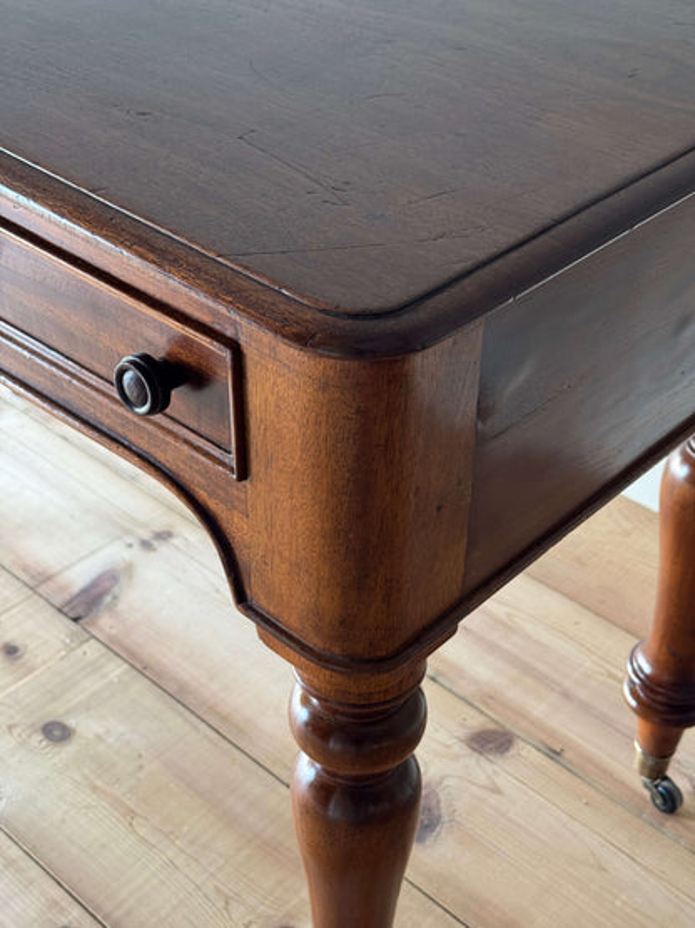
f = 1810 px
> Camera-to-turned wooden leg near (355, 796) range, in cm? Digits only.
105.3
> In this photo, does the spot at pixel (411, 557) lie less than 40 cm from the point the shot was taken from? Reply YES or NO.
NO.
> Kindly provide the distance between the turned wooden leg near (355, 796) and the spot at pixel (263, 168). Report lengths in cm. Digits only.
36.6
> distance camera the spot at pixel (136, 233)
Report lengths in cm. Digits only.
89.6
